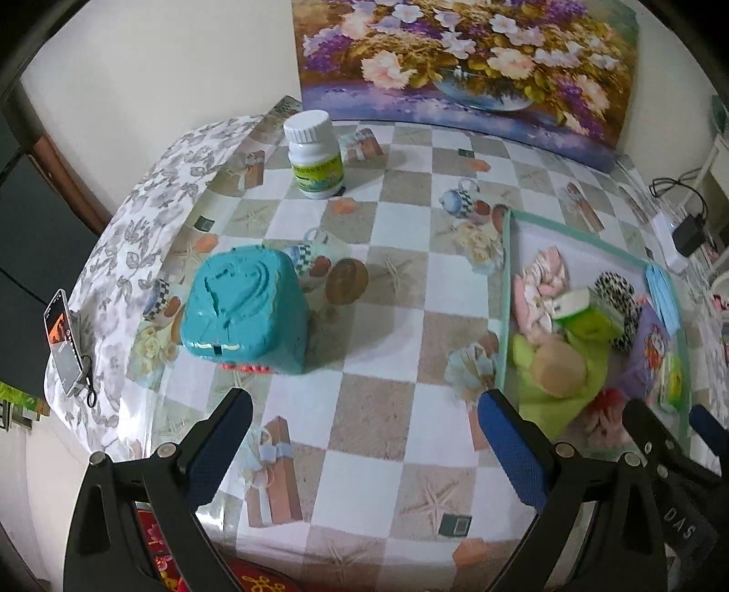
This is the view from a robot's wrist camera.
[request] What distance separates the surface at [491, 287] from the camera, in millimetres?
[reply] 256 millimetres
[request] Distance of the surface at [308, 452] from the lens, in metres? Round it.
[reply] 0.21 metres
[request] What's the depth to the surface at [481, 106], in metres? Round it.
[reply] 0.34 metres
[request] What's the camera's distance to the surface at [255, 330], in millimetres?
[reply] 160 millimetres
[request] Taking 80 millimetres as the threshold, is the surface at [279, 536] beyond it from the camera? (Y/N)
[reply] Y
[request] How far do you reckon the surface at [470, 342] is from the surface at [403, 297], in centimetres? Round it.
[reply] 7 centimetres
